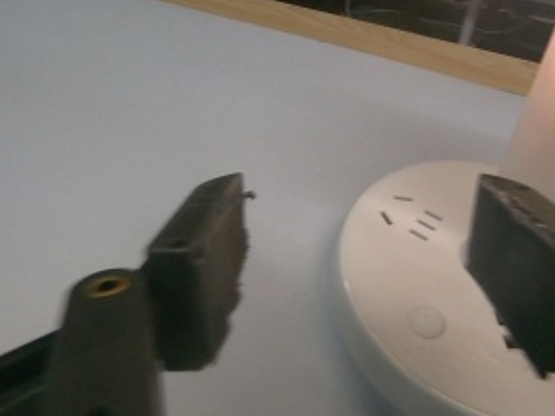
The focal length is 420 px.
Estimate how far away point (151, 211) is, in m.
0.208
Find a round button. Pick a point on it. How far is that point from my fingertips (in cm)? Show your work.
Where the fingertips would meet: pixel (349, 208), depth ~ 11.2 cm
Round button: pixel (428, 322), depth ~ 14.0 cm
Ahead = object depth - fingertip depth = 14.0 - 11.2 = 2.8 cm
Right of the fingertips ~ 2.8 cm
Down from the fingertips ~ 4.0 cm
Straight-line distance = sqrt(ahead**2 + right**2 + down**2) = sqrt(2.8**2 + 2.8**2 + 4.0**2) = 5.6 cm
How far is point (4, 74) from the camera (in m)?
0.292
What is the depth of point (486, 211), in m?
0.095
